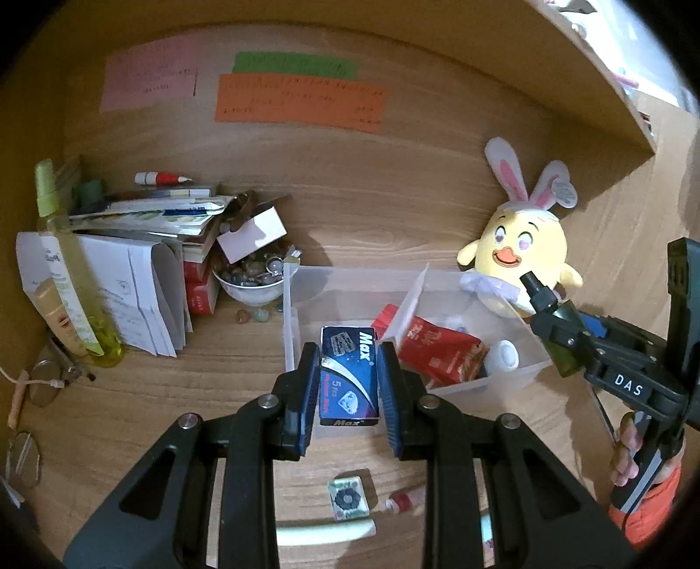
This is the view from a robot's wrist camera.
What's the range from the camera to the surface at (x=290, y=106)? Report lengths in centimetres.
The surface at (x=290, y=106) sits about 26.3 centimetres away.
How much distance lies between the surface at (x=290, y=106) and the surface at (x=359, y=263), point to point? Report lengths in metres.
~0.251 metres
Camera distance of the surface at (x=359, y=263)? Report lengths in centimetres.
Roughly 41.8 centimetres.
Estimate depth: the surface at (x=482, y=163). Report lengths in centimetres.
Roughly 35.8 centimetres.
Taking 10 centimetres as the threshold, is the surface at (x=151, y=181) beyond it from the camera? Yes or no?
Yes
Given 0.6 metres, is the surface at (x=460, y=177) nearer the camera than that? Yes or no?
Yes
